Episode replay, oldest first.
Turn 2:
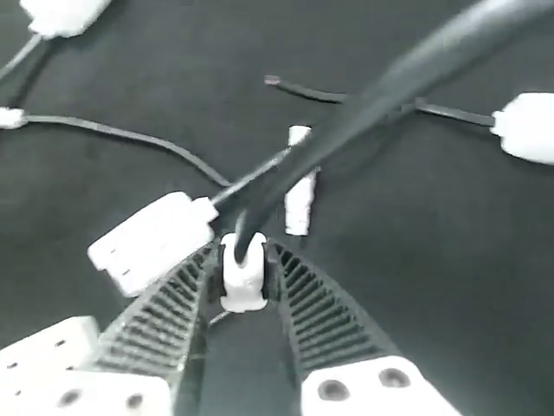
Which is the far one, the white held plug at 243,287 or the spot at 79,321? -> the spot at 79,321
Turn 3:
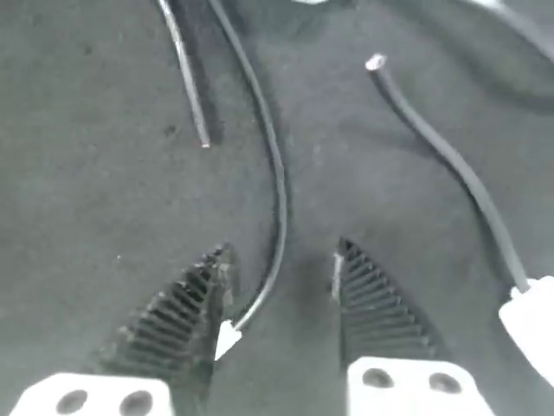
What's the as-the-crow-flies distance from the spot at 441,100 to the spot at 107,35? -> 113 mm
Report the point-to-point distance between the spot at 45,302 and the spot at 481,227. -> 172 mm
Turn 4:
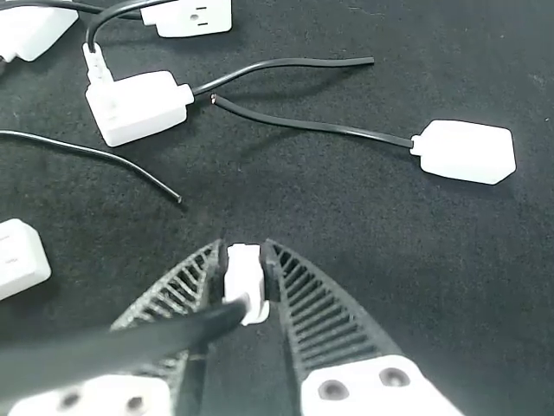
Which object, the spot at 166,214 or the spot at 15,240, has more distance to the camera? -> the spot at 166,214
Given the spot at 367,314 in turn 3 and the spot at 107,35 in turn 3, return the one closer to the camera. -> the spot at 367,314 in turn 3
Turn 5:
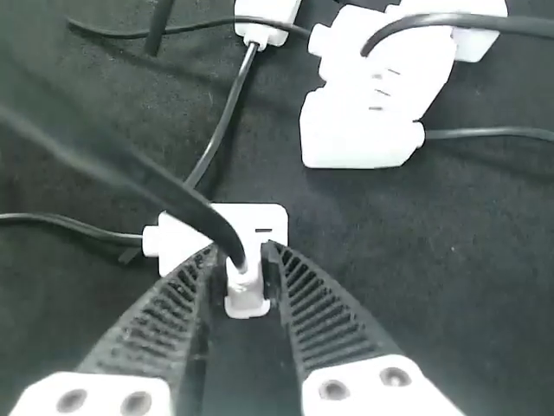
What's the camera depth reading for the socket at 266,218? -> 156 mm
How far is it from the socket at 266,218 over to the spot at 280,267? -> 40 mm
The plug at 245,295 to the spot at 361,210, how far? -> 76 mm
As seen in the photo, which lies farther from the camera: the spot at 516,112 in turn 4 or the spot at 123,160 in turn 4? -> the spot at 516,112 in turn 4
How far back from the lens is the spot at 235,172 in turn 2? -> 209 mm
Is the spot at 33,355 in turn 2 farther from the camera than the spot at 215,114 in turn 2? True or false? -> false
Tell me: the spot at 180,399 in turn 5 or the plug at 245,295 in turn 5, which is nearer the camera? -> the spot at 180,399 in turn 5
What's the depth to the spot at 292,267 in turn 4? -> 121 mm
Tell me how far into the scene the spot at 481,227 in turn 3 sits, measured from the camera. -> 161 mm
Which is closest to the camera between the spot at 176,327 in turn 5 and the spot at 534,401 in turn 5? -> the spot at 176,327 in turn 5
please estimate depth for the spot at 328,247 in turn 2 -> 197 mm
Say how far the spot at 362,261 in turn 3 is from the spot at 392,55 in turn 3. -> 71 mm
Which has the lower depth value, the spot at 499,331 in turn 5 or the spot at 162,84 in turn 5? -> the spot at 499,331 in turn 5
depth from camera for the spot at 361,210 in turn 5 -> 178 mm
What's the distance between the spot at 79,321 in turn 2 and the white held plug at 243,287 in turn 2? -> 106 mm
